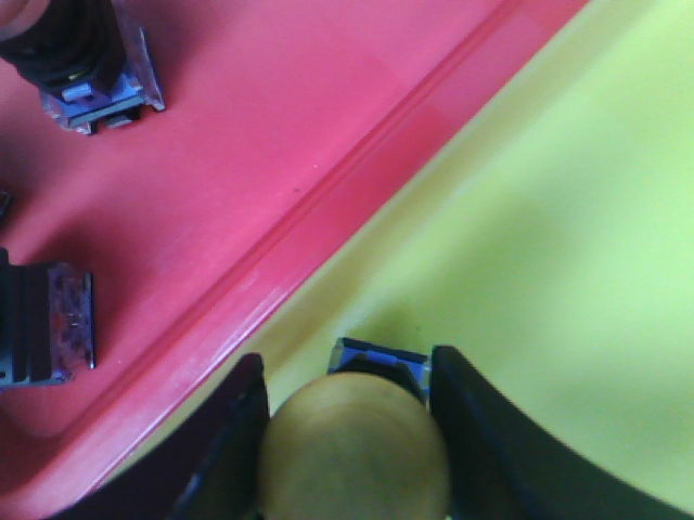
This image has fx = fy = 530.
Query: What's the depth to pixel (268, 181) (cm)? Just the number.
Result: 18.4
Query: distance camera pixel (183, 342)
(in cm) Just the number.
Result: 15.0
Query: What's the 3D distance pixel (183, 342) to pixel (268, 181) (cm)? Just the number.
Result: 6.3
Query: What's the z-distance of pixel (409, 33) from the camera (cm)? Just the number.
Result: 18.7
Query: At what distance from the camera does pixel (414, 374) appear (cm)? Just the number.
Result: 11.7
